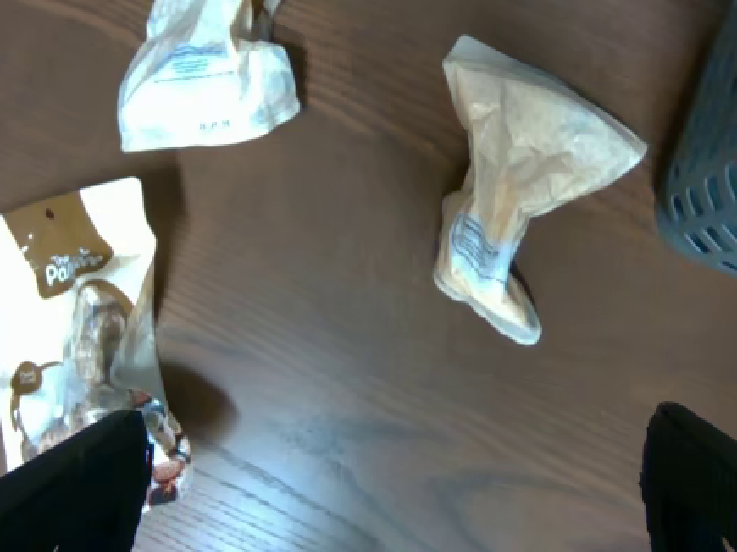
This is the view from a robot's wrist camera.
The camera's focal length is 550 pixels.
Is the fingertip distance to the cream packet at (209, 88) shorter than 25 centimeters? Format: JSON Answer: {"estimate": false}
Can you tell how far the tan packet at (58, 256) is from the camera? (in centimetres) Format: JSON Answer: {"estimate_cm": 38.0}
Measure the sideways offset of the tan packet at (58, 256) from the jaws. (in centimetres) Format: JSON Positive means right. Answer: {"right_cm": -21.0}
